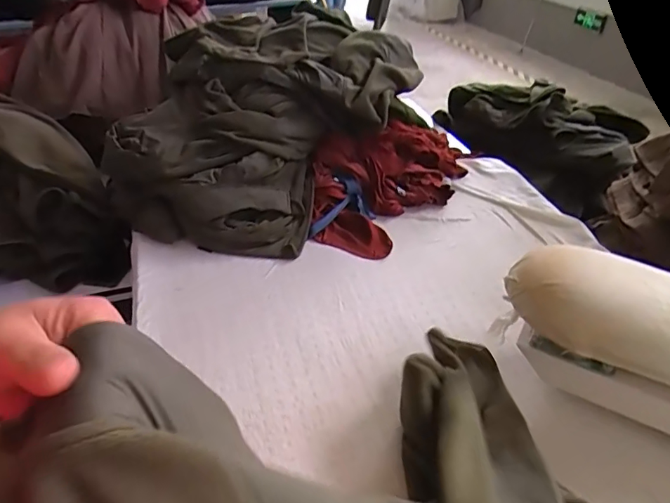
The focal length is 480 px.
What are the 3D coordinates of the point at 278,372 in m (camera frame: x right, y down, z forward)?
(-0.085, 0.183, 0.720)

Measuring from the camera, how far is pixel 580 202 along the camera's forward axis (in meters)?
1.430

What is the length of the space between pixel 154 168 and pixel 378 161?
1.584ft

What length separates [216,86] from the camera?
1.014 metres

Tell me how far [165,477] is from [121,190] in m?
0.923

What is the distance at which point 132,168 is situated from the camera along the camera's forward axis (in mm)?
949

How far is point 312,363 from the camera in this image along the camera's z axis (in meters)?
0.736

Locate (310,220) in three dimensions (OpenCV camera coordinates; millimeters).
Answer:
(-53, -66, 1012)

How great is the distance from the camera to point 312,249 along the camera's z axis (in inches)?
37.80

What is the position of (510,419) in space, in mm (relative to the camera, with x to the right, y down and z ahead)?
(220, 210, 599)

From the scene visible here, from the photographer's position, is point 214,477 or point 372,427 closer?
point 214,477

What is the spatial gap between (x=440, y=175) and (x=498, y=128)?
0.599 meters

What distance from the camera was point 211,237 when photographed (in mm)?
946

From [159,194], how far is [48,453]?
0.838 m

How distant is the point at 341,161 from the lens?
1097mm

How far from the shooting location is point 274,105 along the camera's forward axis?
0.982 meters

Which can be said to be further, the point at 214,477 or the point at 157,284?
the point at 157,284

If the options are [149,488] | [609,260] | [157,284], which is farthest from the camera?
[157,284]

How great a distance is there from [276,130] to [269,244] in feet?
0.809

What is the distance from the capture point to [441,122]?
1.707m

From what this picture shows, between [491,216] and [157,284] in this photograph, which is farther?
[491,216]

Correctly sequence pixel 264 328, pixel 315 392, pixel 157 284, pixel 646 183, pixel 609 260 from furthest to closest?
pixel 646 183, pixel 157 284, pixel 264 328, pixel 315 392, pixel 609 260

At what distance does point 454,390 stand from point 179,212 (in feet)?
2.161
